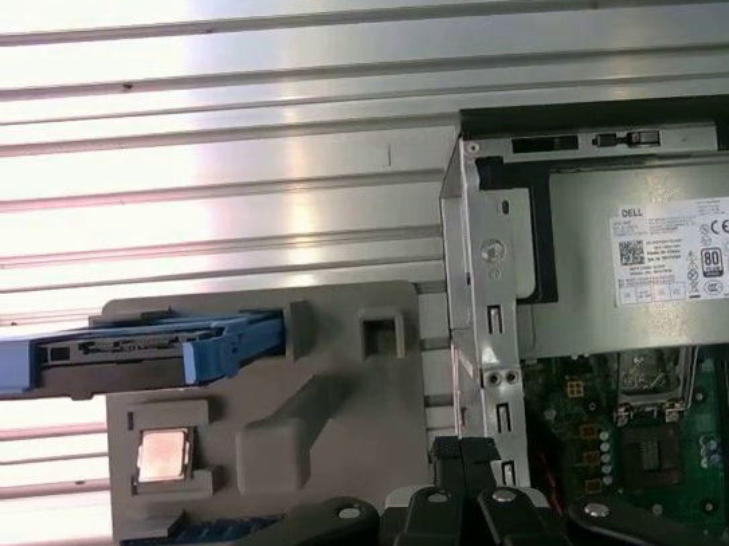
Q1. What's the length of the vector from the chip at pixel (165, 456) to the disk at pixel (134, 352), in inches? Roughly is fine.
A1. It's about 7 inches.

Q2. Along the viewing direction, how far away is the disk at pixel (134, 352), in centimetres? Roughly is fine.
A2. It's roughly 22 centimetres from the lens.

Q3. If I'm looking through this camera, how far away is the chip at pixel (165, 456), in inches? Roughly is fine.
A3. Depth: 14 inches.

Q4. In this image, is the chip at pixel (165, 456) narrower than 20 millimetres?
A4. No.

